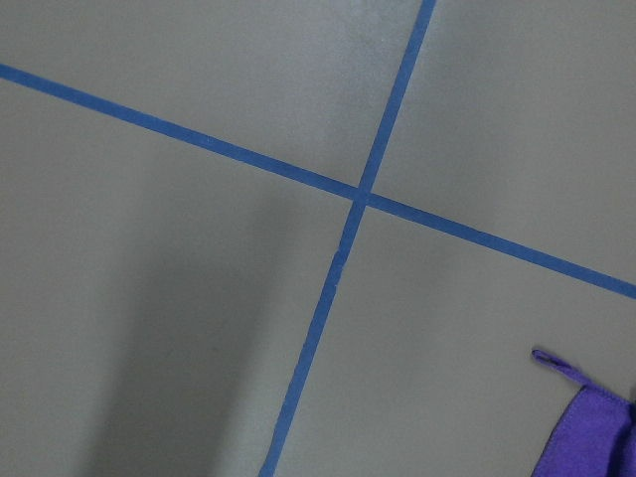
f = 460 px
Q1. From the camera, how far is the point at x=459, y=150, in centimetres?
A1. It's roughly 34.7 centimetres from the lens.

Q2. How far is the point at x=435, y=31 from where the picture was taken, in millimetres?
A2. It's 353 millimetres away.

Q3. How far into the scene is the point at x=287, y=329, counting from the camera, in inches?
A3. It's roughly 13.1 inches from the lens.

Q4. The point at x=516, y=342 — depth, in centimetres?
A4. 33.9 centimetres from the camera.

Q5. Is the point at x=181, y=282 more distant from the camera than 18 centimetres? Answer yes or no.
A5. Yes

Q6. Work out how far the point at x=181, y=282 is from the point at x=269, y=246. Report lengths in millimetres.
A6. approx 69 millimetres

